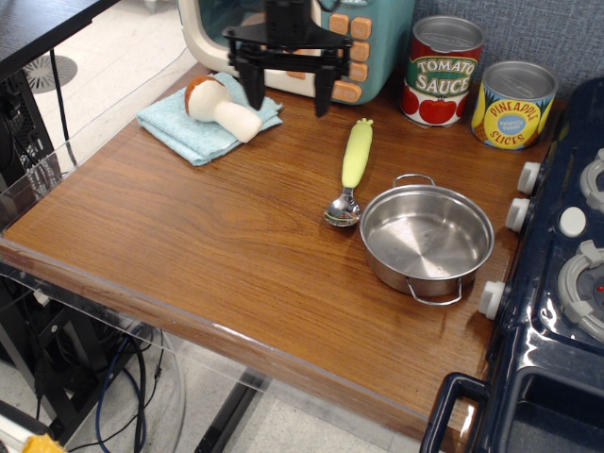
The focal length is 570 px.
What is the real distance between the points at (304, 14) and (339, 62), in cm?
4.7
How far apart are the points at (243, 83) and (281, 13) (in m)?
0.07
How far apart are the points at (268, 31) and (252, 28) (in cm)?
2.8
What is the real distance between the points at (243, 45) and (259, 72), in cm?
2.6
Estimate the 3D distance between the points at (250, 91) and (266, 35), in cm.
4.9
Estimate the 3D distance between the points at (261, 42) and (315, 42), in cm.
4.2
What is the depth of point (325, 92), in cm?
46.9
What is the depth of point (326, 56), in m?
0.45
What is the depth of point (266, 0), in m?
0.42
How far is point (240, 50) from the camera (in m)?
0.46
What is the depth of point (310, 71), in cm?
46.8
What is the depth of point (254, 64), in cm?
46.3
